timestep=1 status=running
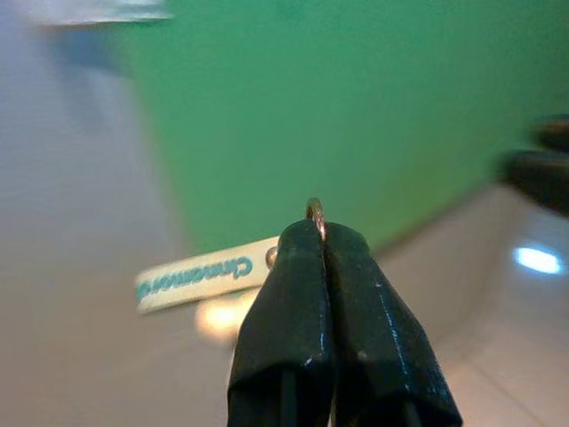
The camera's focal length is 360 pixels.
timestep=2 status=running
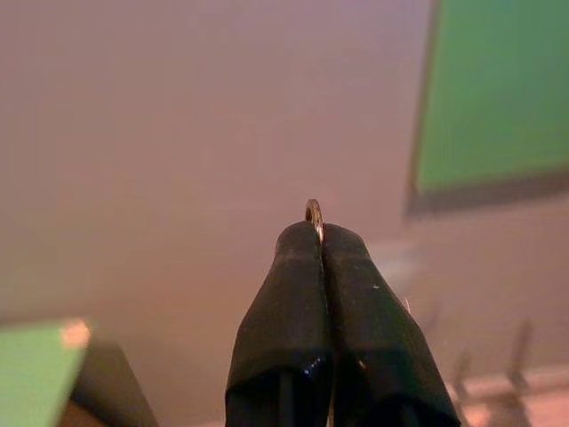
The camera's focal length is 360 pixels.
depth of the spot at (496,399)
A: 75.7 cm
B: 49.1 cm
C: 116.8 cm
A
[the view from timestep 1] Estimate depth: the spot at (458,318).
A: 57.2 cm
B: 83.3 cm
B
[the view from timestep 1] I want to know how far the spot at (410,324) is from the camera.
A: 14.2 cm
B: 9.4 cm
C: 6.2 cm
C
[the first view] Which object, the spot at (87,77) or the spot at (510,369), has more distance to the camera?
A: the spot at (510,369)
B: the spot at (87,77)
A
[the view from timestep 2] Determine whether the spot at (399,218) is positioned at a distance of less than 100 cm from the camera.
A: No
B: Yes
B
